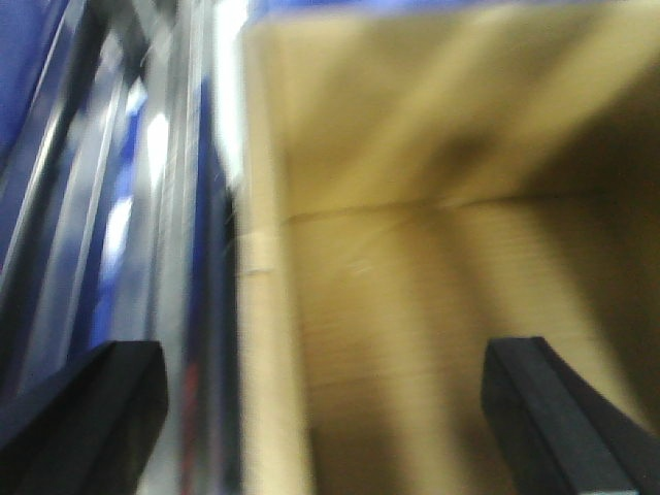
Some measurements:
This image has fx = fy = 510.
Roughly how far is the carton at (443, 257) from pixel (555, 216) in the actual scene in inches?
Answer:
4.5
Say which is more distant from the camera: pixel (562, 33) or the carton at (443, 257).
Answer:
carton at (443, 257)
How far is pixel (433, 47) from me, looking through this camera in inches?
Answer:
12.5
Tell me how far into the scene pixel (348, 154) sits, measured from the camera. Measure in inches.
Answer:
14.7
I'd like the distance from the camera to pixel (555, 216). Measure in inches.
Answer:
17.8
In this picture, how far from the camera is pixel (508, 167) in inches?
Answer:
16.6
Estimate the true distance between pixel (348, 154) and pixel (562, 33). Measure in inches.
Answer:
6.1
For this image, determine the depth of pixel (555, 425). Measure in inches.
Answer:
3.3
